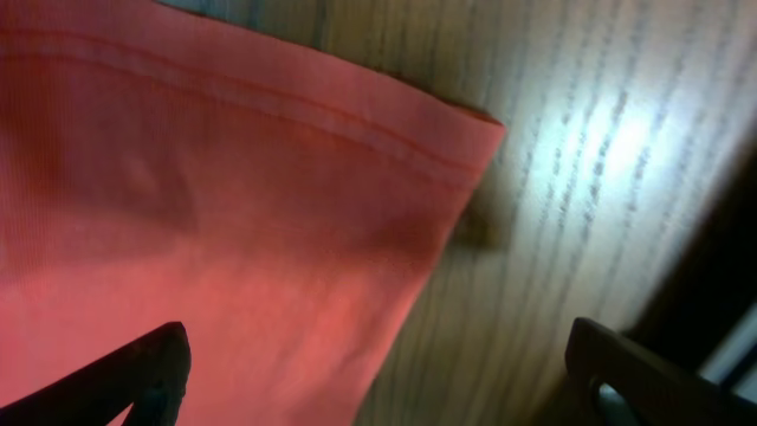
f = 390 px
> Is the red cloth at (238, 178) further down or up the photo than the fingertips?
up
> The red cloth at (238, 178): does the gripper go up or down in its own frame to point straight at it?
up
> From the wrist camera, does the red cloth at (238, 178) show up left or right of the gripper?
left
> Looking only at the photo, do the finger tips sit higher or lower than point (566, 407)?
higher
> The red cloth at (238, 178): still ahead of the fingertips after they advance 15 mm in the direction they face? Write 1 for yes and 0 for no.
1
